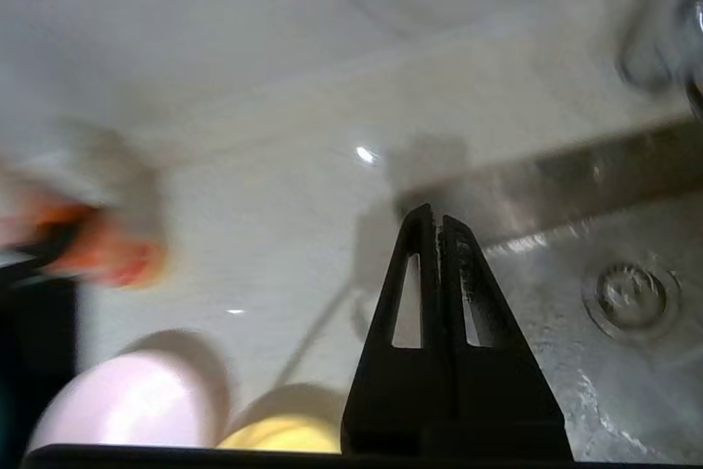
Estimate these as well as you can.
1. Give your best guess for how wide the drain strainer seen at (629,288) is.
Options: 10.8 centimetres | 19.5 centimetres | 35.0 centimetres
10.8 centimetres
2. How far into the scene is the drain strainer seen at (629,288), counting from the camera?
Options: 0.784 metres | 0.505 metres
0.505 metres
